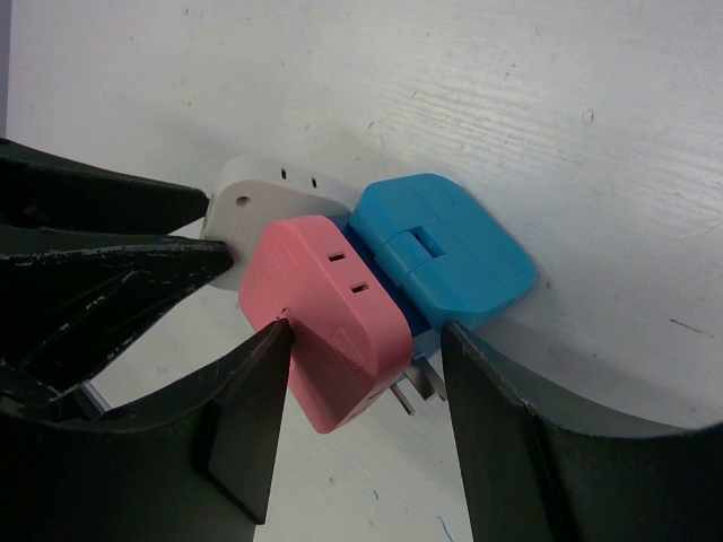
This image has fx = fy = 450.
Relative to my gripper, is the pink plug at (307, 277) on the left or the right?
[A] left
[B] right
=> A
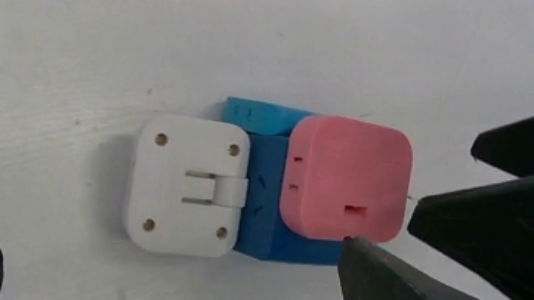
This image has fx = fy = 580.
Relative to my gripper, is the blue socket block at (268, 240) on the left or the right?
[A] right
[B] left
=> A
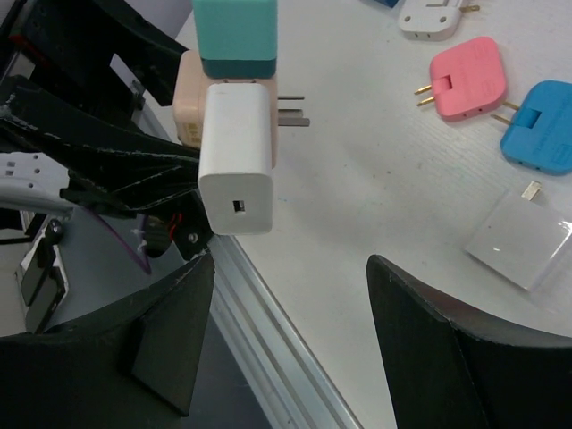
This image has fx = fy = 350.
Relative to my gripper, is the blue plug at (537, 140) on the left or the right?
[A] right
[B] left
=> A
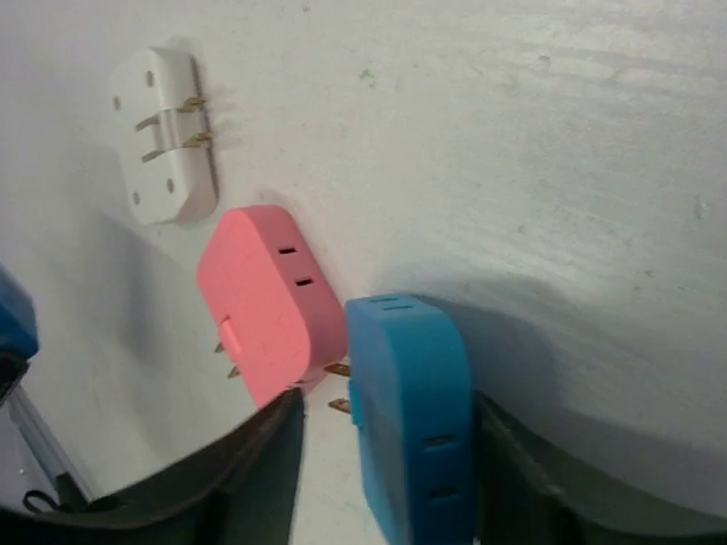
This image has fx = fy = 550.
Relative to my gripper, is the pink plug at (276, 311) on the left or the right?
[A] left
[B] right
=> A
